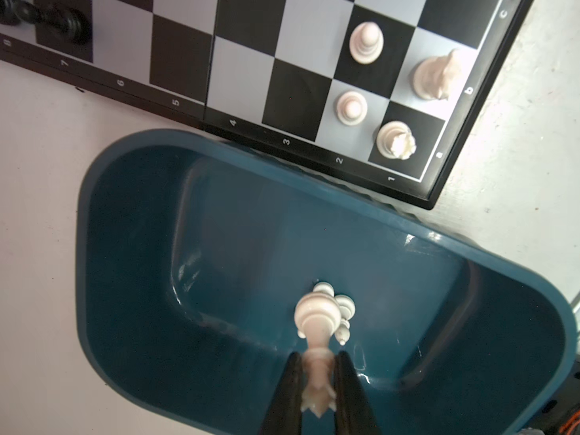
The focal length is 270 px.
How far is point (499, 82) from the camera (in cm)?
14.7
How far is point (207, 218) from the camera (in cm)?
18.6
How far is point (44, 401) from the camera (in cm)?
28.4
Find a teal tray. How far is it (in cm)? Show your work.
Pixel: (90, 231)
Endpoints: (77, 234), (539, 408)
Span in pixels = sqrt((539 - 77)^2 + (408 - 234)^2) = 494 px
Physical span: about 24.5 cm
Distance from the camera = focal length * physical span / span in pixels = 270 * 24.5 / 494 = 13.4 cm
